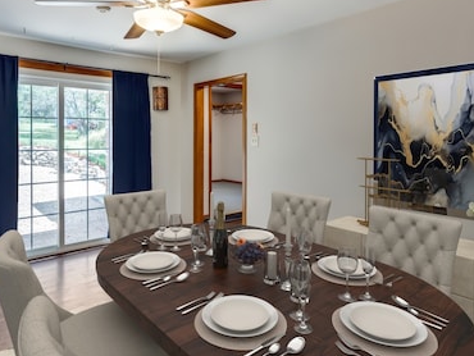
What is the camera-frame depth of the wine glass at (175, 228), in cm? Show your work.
Edge pixels: (176, 213), (175, 249)
Actual size across the line of sight ≈ 22.4 cm
Size in the image = √((176 − 175)² + (249 − 213)²) = 36 px
Focal length ≈ 340 px
Depth = focal length × actual size / size in the image = 340 × 22.4 / 36 = 211.6 cm
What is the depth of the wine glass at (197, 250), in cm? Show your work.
Edge pixels: (198, 223), (198, 272)
Actual size across the line of sight ≈ 25.7 cm
Size in the image = 272 − 223 = 49 px
Depth = focal length × actual size / size in the image = 340 × 25.7 / 49 = 178.3 cm
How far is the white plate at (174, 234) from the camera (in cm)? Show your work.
Edge pixels: (151, 236), (191, 234)
Actual size across the line of sight ≈ 24.7 cm
Size in the image = √((191 − 151)² + (236 − 234)²) = 40 px
Depth = focal length × actual size / size in the image = 340 × 24.7 / 40 = 209.9 cm
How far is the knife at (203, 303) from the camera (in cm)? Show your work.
Edge pixels: (181, 313), (224, 293)
Actual size across the line of sight ≈ 18.3 cm
Size in the image = √((224 − 181)² + (313 − 293)²) = 47 px
Depth = focal length × actual size / size in the image = 340 × 18.3 / 47 = 132.4 cm
